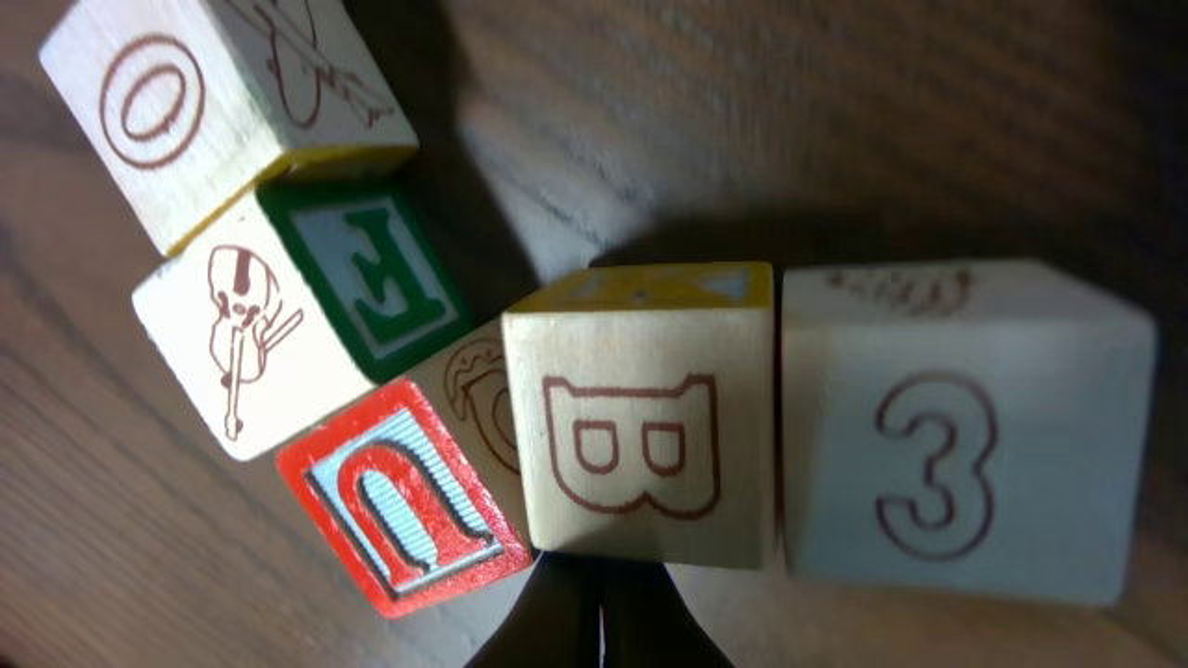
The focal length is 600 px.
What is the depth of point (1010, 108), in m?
0.07
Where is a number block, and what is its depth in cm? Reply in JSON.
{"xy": [968, 368], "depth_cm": 5.5}
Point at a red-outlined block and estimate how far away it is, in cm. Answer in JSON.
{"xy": [377, 472], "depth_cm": 8.5}
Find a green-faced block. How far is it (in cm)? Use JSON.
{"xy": [344, 223], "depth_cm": 8.8}
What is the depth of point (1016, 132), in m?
0.07
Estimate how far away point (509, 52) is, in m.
0.09
